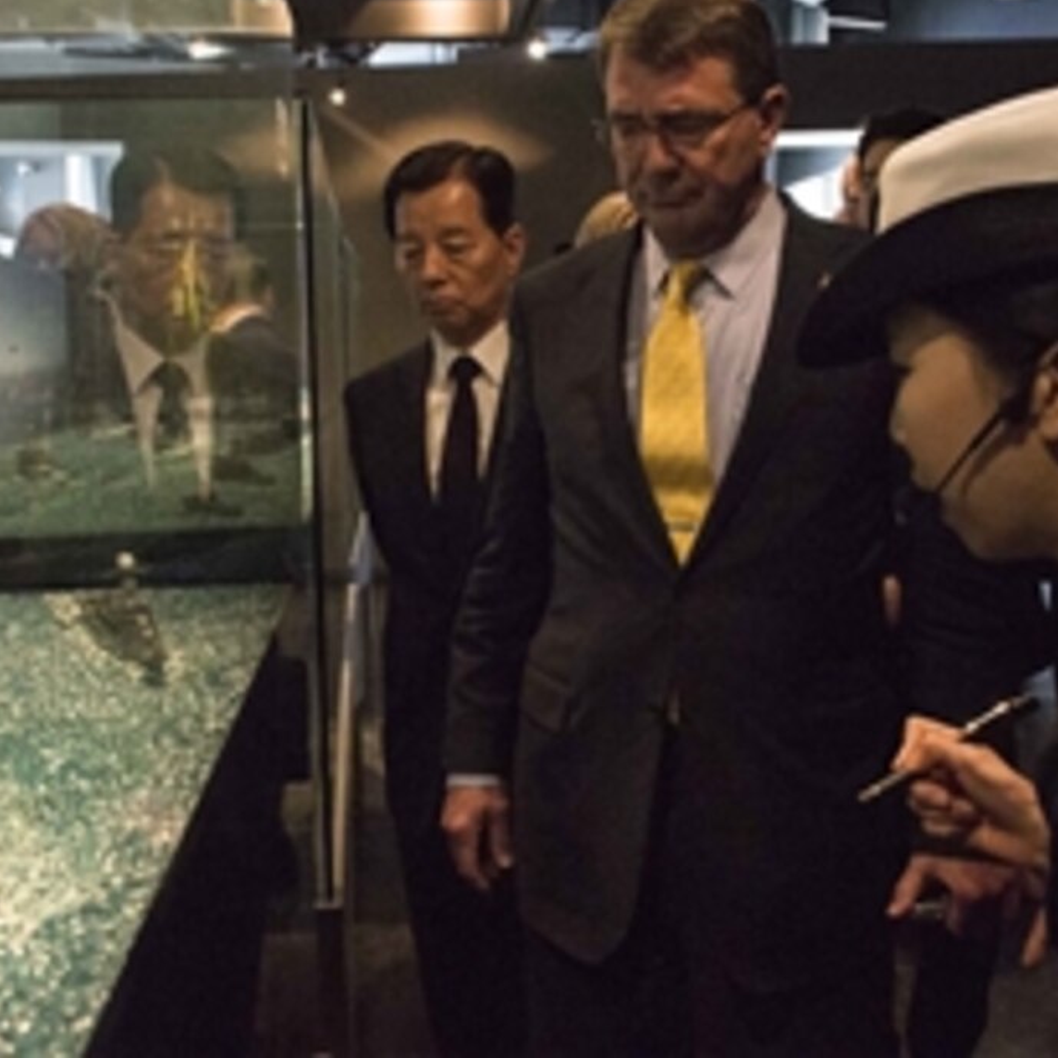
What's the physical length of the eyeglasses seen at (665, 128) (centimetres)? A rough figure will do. 16 centimetres
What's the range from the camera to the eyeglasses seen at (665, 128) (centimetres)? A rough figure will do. 234 centimetres
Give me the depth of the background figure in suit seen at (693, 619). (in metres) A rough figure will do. 2.27 metres
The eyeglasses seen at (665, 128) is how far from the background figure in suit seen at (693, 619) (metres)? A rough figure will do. 0.49 metres
